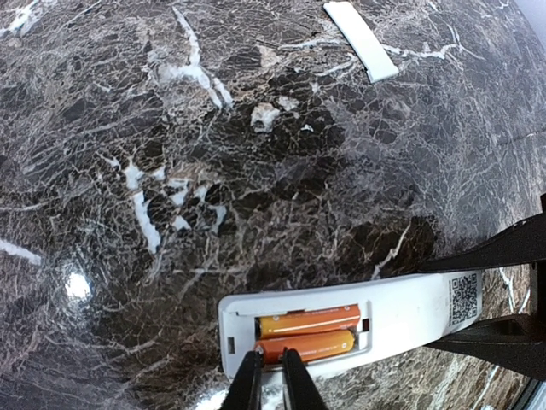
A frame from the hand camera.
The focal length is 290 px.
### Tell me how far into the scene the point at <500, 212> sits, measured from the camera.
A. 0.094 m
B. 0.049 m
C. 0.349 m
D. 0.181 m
D

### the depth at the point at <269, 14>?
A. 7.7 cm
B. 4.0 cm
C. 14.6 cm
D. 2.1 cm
C

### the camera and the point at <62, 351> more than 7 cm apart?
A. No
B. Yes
B

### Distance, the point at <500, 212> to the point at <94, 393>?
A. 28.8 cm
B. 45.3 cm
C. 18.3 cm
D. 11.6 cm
A

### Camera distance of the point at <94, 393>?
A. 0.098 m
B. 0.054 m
A

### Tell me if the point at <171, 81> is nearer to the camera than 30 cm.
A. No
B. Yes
B

